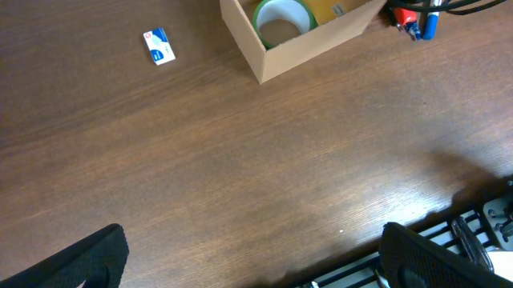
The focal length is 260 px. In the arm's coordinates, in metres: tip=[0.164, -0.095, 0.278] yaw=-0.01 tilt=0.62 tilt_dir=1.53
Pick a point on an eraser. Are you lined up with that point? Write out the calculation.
Eraser: at (157, 42)
Where the gripper would land if lowered vertically: (250, 199)
Error right in the picture ~ -0.146 m
Error up in the picture ~ 0.236 m
Picture right, in the arm's axes = (cos(yaw), sin(yaw)) = (cos(-0.01), sin(-0.01)) = (1.000, -0.010)
Picture up, in the arm's axes = (-sin(yaw), cos(yaw)) = (0.010, 1.000)
Move = error right * picture right + error up * picture up = -0.146 * (1.000, -0.010) + 0.236 * (0.010, 1.000) = (-0.144, 0.237) m
New position = tip + move = (0.164, -0.095) + (-0.144, 0.237) = (0.020, 0.142) m
Distance to move = sqrt((-0.144)**2 + 0.237**2) = 0.277 m
Lined up (within 0.02 m)? 0.277 >= 0.02, so no
